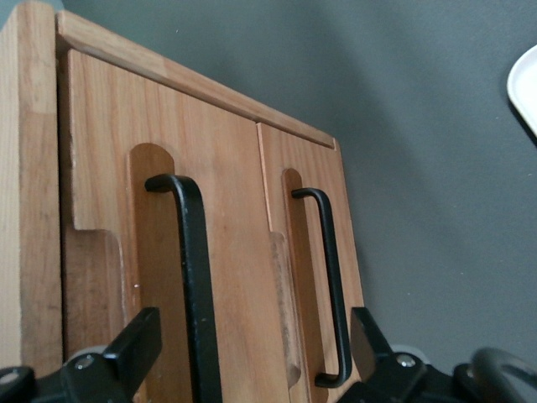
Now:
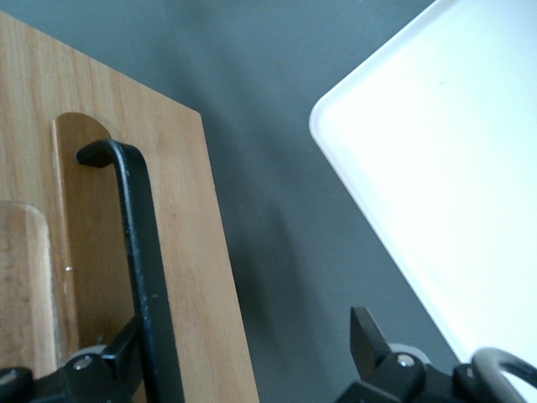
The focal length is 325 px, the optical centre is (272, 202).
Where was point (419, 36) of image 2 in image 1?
out of view
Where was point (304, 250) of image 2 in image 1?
[480, 234]
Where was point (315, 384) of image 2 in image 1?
hidden
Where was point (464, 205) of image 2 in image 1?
out of view
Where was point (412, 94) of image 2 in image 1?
out of view
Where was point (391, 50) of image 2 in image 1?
out of view
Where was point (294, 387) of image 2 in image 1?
hidden
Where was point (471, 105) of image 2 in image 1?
out of view
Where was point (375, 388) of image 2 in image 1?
on the gripper
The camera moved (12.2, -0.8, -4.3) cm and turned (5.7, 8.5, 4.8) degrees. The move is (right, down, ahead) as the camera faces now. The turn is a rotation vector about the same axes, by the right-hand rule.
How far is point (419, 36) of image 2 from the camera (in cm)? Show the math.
Same point in image 1: out of view, so can't triangulate
Depth ~ 33.6 cm
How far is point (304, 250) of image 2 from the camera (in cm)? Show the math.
Same point in image 1: (480, 234)
Lens distortion: small
Without the rotation = (480, 234) rotated by (-5.7, -8.5, -4.8) degrees = (423, 249)
Shift in x = 423 - 304 = 119 px
Pixels from centre = 423 - 272 = 151 px
Depth = (focal length * move right - pixels from centre * move ahead) / shift = (325 * 12.2 - 151 * (-4.3)) / 119 = (3965 - (-649.3)) / 119 = 4614.3 / 119 = 38.8 cm
